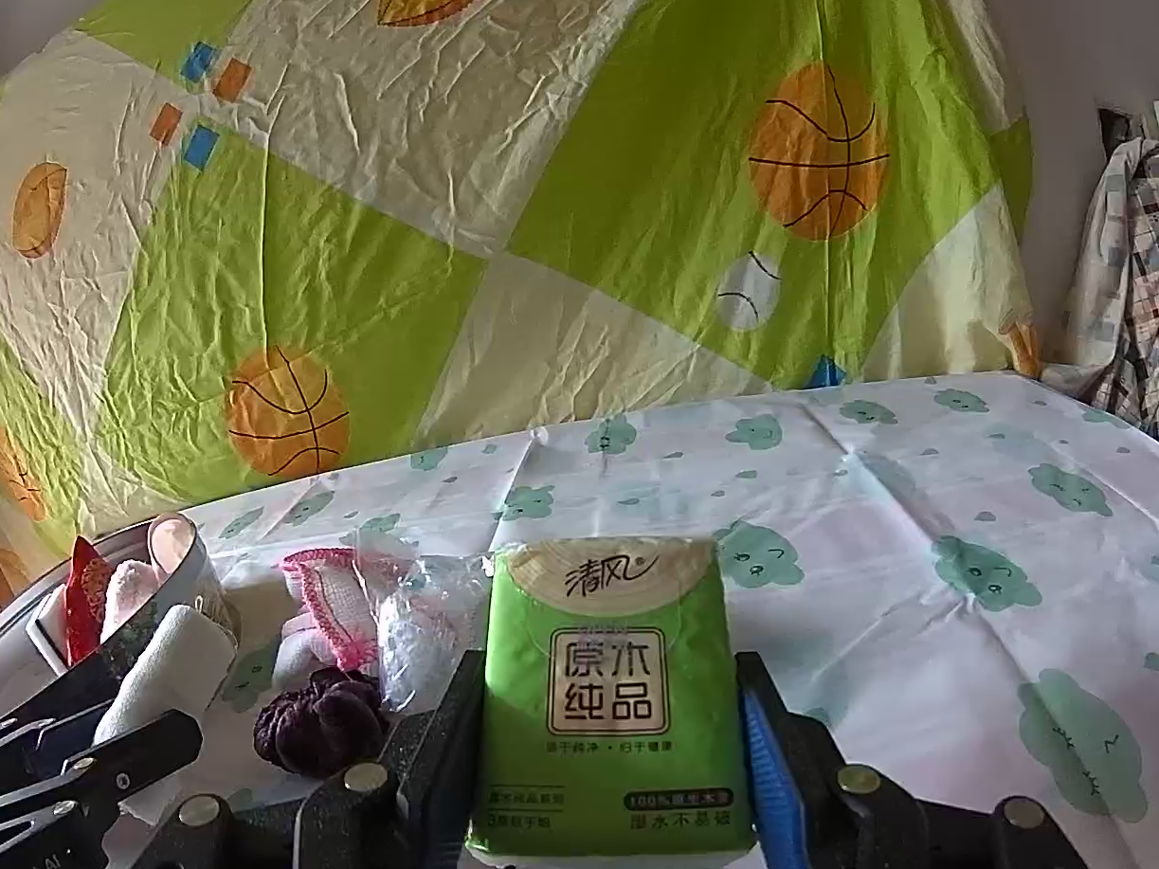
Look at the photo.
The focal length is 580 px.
[request] How much is the width of the green tissue pack?
[reply] 1.8 inches
[request] I need the actual distance from the cloud-print sheet located at (x=998, y=588) to the pink fluffy cloth located at (x=340, y=588), not the on-screen one.
[reply] 11.7 inches
[request] Pick the farther one: the pink fluffy cloth or the purple scrunchie located at (x=329, y=724).
[reply] The pink fluffy cloth
